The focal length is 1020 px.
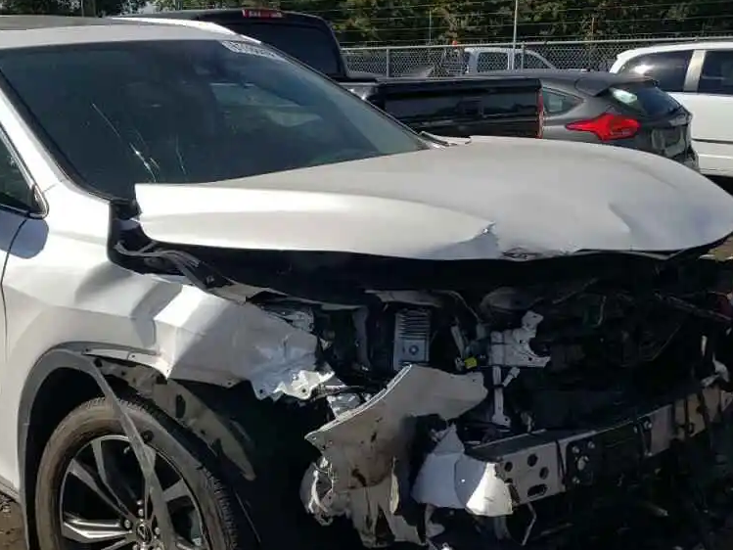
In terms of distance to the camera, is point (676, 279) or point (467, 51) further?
point (467, 51)

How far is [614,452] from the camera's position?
2747mm

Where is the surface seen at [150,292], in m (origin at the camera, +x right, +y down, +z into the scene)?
(-0.58, 0.05, 2.69)

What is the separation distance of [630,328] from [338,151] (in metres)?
1.32

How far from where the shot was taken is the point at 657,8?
4114 centimetres

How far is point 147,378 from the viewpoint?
8.85 feet

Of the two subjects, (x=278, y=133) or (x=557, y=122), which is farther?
(x=557, y=122)

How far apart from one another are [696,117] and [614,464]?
964 cm

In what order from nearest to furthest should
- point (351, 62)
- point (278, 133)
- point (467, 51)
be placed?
point (278, 133) → point (467, 51) → point (351, 62)

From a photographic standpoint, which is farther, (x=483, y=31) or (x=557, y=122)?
(x=483, y=31)

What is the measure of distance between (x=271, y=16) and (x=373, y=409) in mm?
6527

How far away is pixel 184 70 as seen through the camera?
3847 mm

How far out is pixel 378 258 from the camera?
8.54 feet

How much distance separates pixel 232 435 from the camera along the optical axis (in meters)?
2.54

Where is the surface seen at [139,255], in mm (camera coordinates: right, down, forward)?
(-620, -53, 2736)

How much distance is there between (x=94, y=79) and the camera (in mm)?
3565

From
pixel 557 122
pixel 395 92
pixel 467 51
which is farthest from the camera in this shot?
pixel 467 51

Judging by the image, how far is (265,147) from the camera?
3662mm

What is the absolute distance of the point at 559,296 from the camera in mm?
2772

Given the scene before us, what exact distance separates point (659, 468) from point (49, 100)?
2.27 metres

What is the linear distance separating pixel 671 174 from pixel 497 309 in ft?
3.49

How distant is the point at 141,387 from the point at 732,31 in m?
41.8

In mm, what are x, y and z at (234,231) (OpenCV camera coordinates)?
(-343, -113, 2625)
